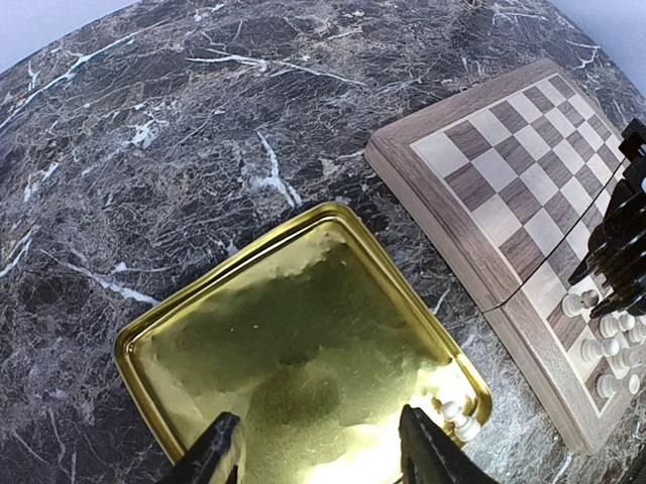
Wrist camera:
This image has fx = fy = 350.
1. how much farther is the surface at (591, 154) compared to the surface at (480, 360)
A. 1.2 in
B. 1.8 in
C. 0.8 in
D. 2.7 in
B
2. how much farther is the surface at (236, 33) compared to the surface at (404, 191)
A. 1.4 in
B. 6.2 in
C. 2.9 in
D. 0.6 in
C
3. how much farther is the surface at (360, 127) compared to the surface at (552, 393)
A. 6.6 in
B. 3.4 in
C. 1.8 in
B
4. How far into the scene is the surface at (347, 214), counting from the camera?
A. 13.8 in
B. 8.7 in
B
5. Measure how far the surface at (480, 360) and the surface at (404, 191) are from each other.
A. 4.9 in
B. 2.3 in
A
